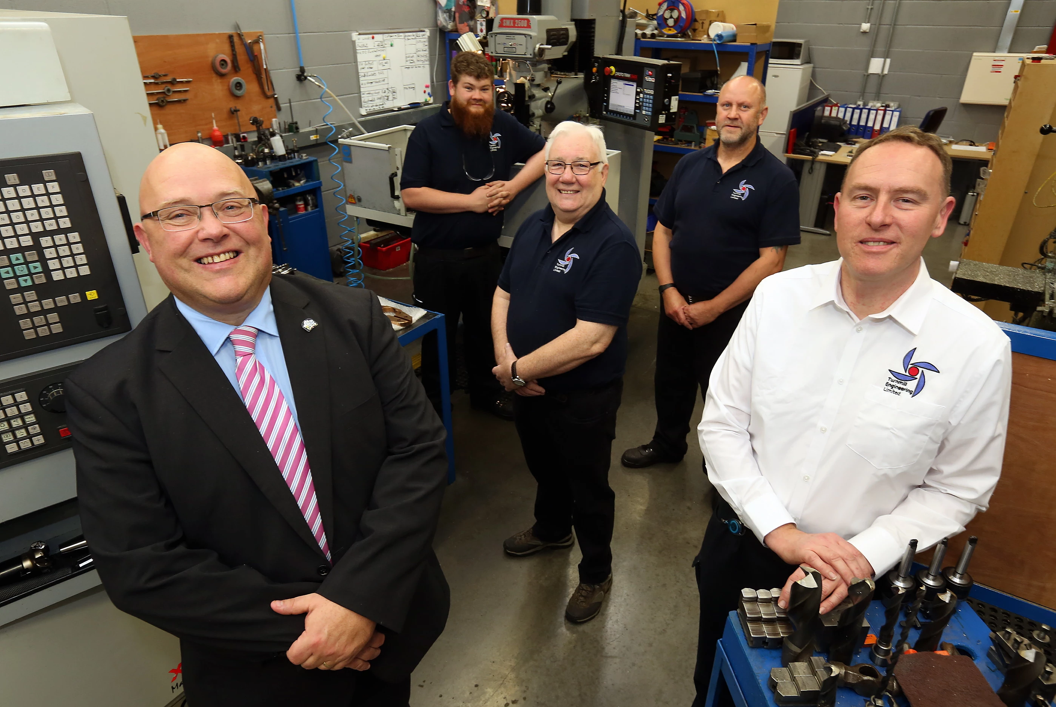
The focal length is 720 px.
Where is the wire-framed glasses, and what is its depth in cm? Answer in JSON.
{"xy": [195, 213], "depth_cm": 98.0}
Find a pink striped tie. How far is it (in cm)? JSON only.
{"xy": [277, 427], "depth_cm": 101.7}
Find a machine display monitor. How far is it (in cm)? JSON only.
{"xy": [634, 91], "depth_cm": 236.1}
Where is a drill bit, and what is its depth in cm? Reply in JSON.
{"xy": [893, 606], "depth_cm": 90.6}
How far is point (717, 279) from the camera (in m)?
1.93
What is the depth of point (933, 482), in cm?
103.7
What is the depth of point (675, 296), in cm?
199.2
